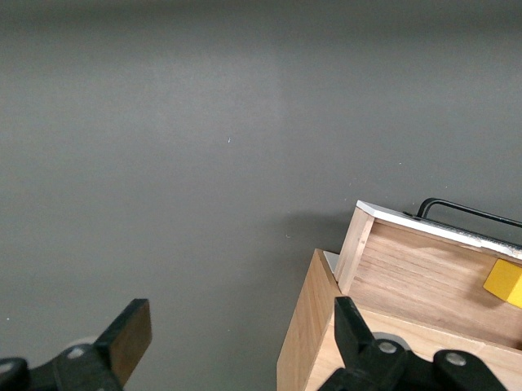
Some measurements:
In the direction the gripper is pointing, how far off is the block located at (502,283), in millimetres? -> about 268 mm
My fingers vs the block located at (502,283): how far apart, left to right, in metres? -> 0.344 m right
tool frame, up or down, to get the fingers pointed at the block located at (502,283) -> down
